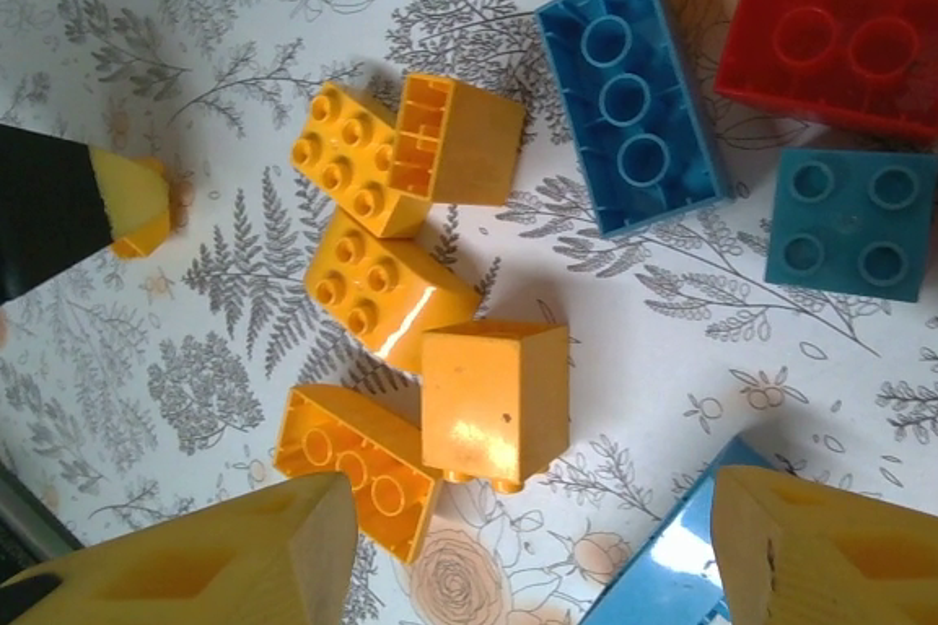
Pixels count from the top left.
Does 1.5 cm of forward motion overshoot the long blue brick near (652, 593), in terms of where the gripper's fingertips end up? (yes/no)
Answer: no
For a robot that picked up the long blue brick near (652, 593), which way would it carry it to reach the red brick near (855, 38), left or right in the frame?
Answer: right
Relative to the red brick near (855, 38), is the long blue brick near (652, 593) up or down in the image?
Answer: down
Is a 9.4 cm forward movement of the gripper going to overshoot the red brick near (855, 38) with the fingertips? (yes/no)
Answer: yes
